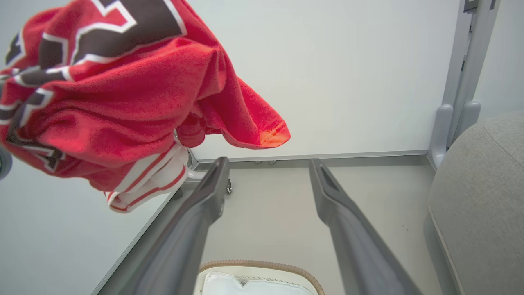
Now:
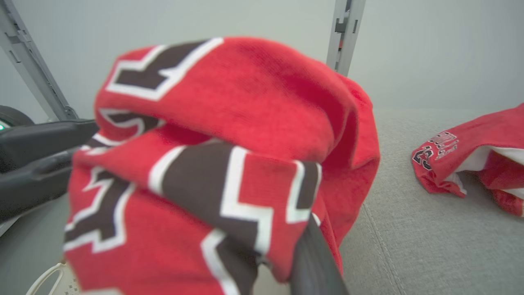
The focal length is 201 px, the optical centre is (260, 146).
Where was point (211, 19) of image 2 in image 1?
[305, 29]
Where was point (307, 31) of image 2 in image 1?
[423, 18]
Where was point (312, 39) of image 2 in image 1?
[431, 27]
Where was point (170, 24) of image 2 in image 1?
[263, 45]
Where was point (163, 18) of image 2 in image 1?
[256, 40]
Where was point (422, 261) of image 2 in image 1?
out of view
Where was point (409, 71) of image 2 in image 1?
out of view
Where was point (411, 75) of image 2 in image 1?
out of view
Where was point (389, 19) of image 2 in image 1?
out of view
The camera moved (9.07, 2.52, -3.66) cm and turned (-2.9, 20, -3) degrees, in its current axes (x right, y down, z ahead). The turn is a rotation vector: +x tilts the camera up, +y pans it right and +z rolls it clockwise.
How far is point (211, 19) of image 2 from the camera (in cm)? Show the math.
Same point in image 1: (305, 29)
Lens distortion: small
Without the rotation = (305, 29) rotated by (2.9, -20, 3) degrees = (241, 18)
Shift in x = 241 - 211 = 30 px
Pixels from centre = 241 - 260 = -19 px
Depth = (focal length * move right - pixels from centre * move ahead) / shift = (201 * 9.07 - (-19) * (-3.66)) / 30 = (1823.07 - 69.54) / 30 = 1753.53 / 30 = 58.5 cm
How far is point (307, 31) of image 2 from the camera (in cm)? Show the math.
Same point in image 1: (423, 18)
Lens distortion: too large to triangulate
Estimated depth ≈ 59.1 cm
